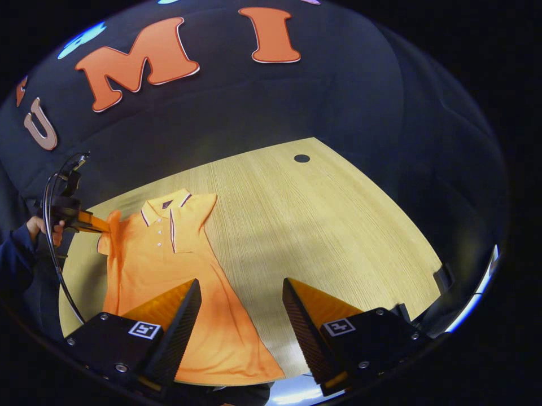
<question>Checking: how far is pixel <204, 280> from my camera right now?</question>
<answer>Approximately 28.2 cm</answer>
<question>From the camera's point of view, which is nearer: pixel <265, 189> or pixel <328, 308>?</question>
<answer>Pixel <328, 308></answer>
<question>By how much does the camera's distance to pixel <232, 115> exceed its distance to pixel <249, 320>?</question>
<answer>Approximately 27.2 cm</answer>
